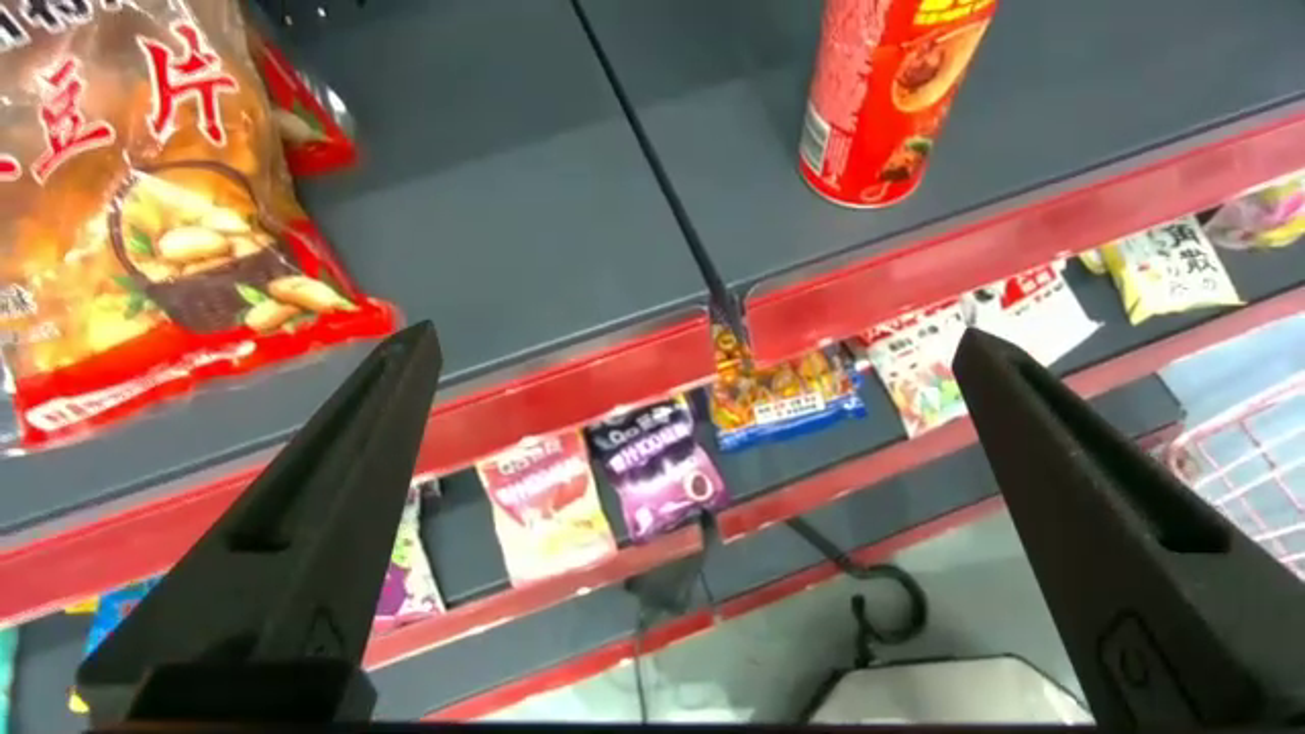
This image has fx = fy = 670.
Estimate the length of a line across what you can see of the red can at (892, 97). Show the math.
Real span ≈ 6.1 cm
Edges: (813, 83), (947, 108)
Span in pixels = √((947 − 813)² + (108 − 83)²) = 136 px
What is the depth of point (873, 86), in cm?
28.6
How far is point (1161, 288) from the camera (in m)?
0.764
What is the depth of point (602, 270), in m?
0.340
